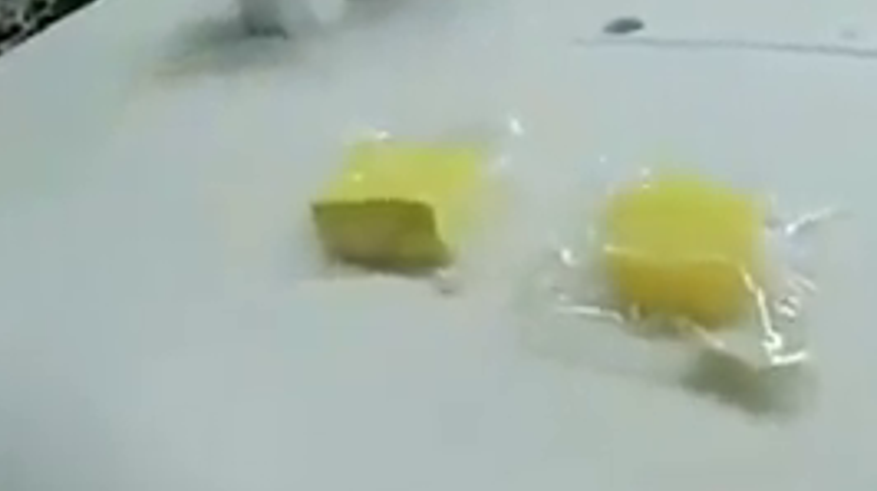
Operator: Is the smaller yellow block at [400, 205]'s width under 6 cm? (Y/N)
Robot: N
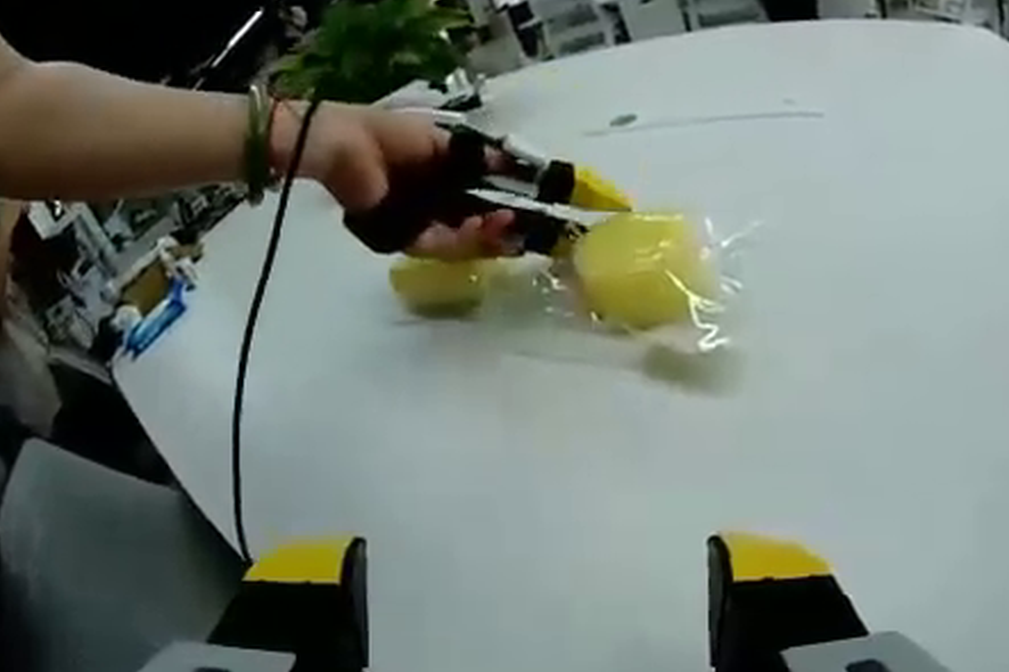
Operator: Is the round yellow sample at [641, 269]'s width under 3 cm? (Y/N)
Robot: N
